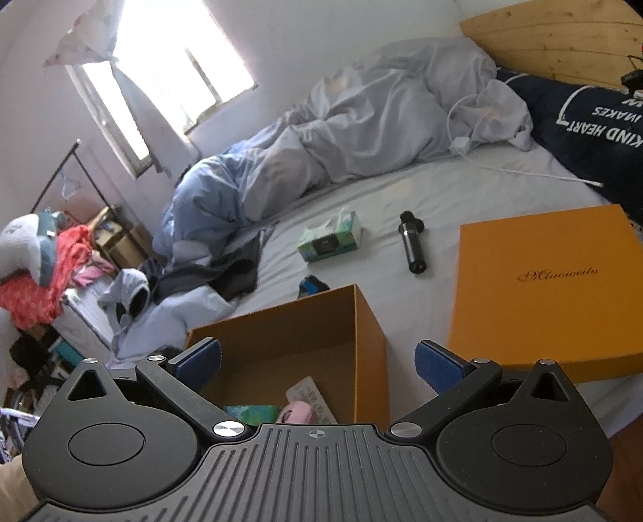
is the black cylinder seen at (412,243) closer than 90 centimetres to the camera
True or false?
True

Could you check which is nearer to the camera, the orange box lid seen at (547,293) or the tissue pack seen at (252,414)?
The orange box lid

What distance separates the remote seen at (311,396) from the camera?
37.4 centimetres

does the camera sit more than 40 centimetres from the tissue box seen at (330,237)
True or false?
True

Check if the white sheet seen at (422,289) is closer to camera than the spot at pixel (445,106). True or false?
True

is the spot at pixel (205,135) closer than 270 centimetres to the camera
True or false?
True

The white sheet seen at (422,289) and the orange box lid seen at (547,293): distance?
20.4 centimetres

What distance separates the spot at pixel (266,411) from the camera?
34.8 centimetres

